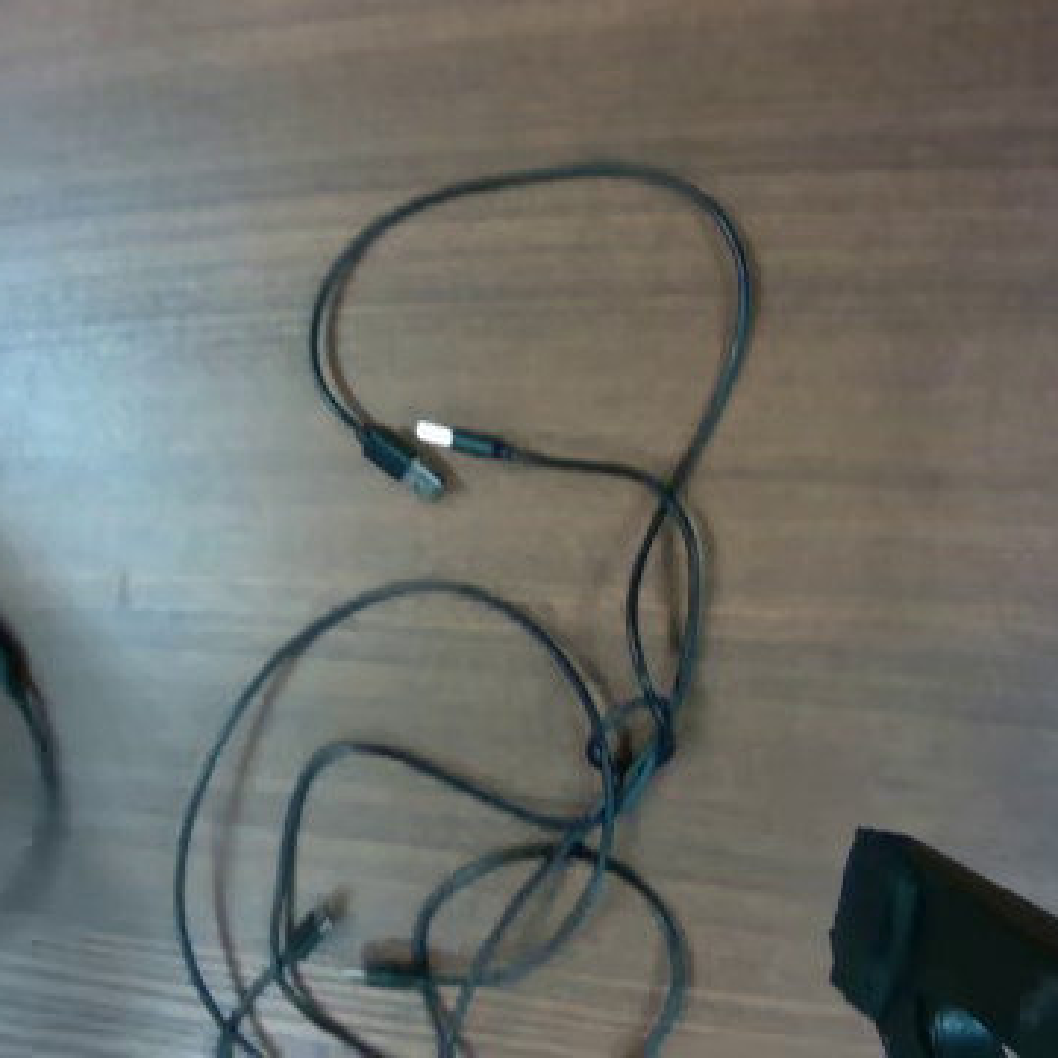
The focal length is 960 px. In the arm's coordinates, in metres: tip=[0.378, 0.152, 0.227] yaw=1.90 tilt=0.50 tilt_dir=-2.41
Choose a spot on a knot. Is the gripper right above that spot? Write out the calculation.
Knot: pixel (636, 745)
Spot straight below the gripper: (548, 648)
Offset right in the image: about 0.029 m
Offset up in the image: about -0.032 m
Image right, in the arm's axes = (cos(yaw), sin(yaw)) = (cos(1.90), sin(1.90)) = (-0.323, 0.946)
Image up, in the arm's axes = (-sin(yaw), cos(yaw)) = (-0.946, -0.323)
Move = offset right * image right + offset up * image up = 0.029 * (-0.323, 0.946) + (-0.032) * (-0.946, -0.323) = (0.021, 0.038) m
Goal = tip + move = (0.378, 0.152) + (0.021, 0.038) = (0.399, 0.190) m
Distance to move = sqrt(0.021^2 + 0.038^2) = 0.043 m
Lined up (within 0.02 m)? 0.043 >= 0.02, so no
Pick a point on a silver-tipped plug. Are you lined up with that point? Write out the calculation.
Silver-tipped plug: pixel (407, 462)
Spot straight below the gripper: (548, 648)
Offset right in the image: about -0.049 m
Offset up in the image: about 0.064 m
Image right, in the arm's axes = (cos(yaw), sin(yaw)) = (cos(1.90), sin(1.90)) = (-0.323, 0.946)
Image up, in the arm's axes = (-sin(yaw), cos(yaw)) = (-0.946, -0.323)
Move = offset right * image right + offset up * image up = -0.049 * (-0.323, 0.946) + 0.064 * (-0.946, -0.323) = (-0.045, -0.067) m
Goal = tip + move = (0.378, 0.152) + (-0.045, -0.067) = (0.333, 0.085) m
Distance to move = sqrt((-0.045)^2 + (-0.067)^2) = 0.081 m
Lined up (within 0.02 m)? 0.081 >= 0.02, so no
